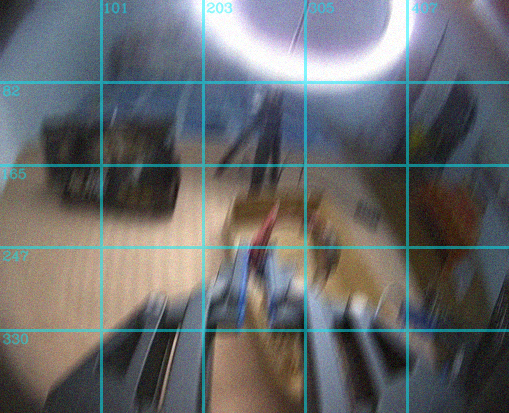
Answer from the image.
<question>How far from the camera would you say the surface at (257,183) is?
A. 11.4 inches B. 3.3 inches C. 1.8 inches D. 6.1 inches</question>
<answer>A. 11.4 inches</answer>
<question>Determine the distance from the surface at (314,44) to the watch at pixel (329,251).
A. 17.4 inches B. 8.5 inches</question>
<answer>B. 8.5 inches</answer>
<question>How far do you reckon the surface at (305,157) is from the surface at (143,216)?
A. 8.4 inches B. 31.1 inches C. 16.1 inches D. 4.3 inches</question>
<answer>C. 16.1 inches</answer>
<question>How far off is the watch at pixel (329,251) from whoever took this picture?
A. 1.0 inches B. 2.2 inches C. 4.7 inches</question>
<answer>C. 4.7 inches</answer>
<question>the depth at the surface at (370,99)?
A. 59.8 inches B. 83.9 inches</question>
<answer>A. 59.8 inches</answer>
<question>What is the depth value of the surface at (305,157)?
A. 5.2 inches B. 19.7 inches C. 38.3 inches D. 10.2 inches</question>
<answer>B. 19.7 inches</answer>
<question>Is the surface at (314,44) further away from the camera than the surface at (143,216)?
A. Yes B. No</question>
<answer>B. No</answer>
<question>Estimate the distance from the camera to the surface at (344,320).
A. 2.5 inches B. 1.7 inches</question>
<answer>A. 2.5 inches</answer>
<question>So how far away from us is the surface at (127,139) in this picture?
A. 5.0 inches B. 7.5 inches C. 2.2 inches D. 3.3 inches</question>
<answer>B. 7.5 inches</answer>
